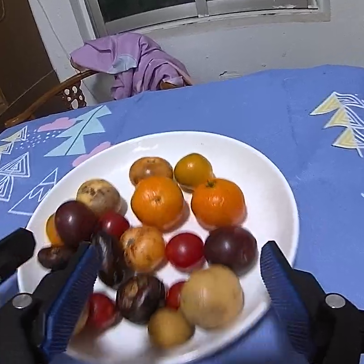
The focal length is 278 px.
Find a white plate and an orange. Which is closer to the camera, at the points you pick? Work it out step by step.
White plate: pixel (250, 159), depth ≈ 27.0 cm
Orange: pixel (157, 201), depth ≈ 22.9 cm
Comparison: 22.9 < 27.0
Closer to the camera: orange
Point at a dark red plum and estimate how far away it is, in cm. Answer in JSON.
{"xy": [74, 223], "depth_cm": 21.2}
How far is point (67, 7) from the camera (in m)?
1.091
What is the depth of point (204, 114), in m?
0.402
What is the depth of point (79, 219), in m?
0.214
